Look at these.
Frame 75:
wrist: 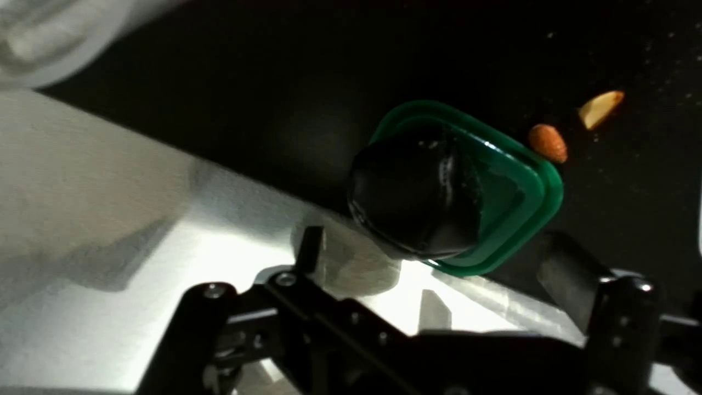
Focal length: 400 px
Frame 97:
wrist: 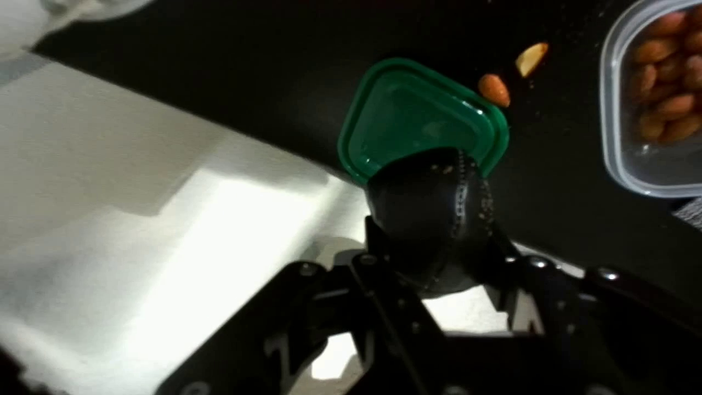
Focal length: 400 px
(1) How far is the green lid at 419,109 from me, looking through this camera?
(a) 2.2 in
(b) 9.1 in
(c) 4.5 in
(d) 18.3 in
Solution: b
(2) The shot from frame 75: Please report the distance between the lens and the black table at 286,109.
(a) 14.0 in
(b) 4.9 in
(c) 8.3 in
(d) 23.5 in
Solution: c
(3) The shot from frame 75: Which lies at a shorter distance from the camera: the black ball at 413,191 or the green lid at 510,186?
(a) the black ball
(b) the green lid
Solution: a
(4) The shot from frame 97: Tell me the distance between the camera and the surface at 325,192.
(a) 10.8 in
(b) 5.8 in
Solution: a
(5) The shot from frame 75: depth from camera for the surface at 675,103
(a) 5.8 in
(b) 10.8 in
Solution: a
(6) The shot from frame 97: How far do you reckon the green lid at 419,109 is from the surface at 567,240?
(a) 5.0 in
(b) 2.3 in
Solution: a
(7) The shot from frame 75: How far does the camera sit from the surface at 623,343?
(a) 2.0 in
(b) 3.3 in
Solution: b
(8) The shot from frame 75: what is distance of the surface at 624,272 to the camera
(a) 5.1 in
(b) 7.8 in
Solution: b
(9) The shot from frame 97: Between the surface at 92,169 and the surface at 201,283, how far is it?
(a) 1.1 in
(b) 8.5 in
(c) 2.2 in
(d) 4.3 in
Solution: d
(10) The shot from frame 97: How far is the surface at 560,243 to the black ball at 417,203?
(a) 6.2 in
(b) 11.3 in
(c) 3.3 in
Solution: a
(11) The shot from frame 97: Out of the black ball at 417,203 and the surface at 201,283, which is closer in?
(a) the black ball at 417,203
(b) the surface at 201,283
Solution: a
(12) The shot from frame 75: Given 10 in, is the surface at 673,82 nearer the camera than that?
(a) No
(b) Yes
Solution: b
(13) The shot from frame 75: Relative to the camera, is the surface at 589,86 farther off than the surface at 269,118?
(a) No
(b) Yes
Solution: a
